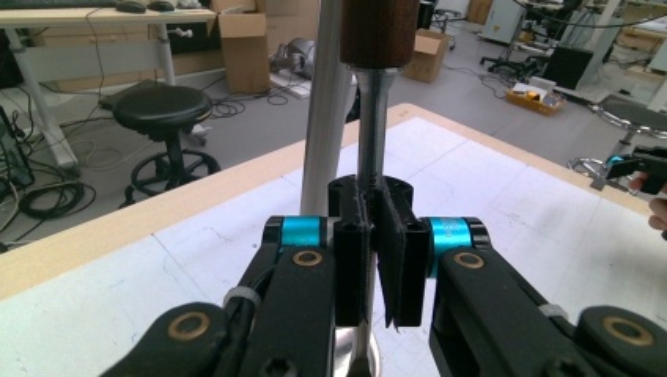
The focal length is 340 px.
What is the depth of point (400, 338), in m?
0.332
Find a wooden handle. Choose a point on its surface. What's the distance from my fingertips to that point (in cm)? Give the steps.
Where the fingertips would meet: pixel (362, 211), depth ≈ 11.4 cm
Wooden handle: pixel (378, 27), depth ≈ 8.6 cm
Ahead = object depth − fingertip depth = 8.6 − 11.4 = -2.8 cm
Right of the fingertips ≈ 0.2 cm
Down from the fingertips ≈ -4.8 cm
Straight-line distance = √(ahead² + right² + down²) = √((-2.8)² + 0.2² + (-4.8)²) = 5.6 cm
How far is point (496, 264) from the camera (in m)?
0.069
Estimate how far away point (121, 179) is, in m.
1.509
